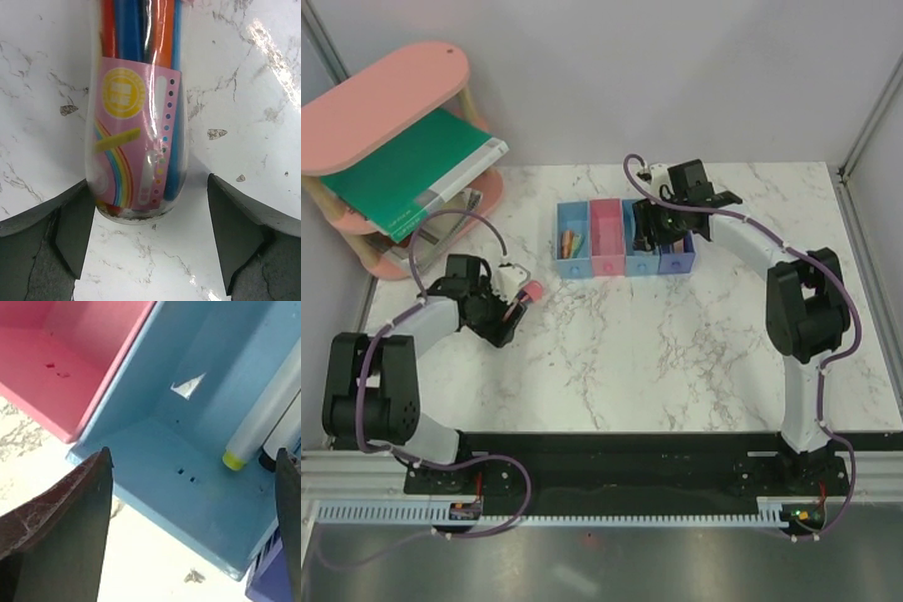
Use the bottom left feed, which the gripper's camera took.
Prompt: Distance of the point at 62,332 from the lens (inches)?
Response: 9.7 inches

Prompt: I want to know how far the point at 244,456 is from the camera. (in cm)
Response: 21.7 centimetres

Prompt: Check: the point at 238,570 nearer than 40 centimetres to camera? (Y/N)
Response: Y

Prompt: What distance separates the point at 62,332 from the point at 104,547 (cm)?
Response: 14.2 centimetres

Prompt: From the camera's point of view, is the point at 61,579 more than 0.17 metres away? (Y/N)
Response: N

